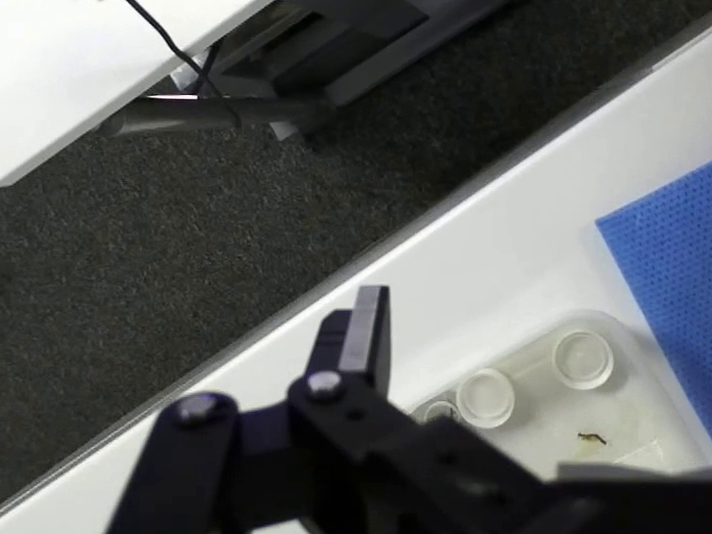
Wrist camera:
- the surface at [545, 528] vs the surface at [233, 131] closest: surface at [545, 528]
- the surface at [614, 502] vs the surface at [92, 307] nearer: surface at [614, 502]
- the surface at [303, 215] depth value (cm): 148
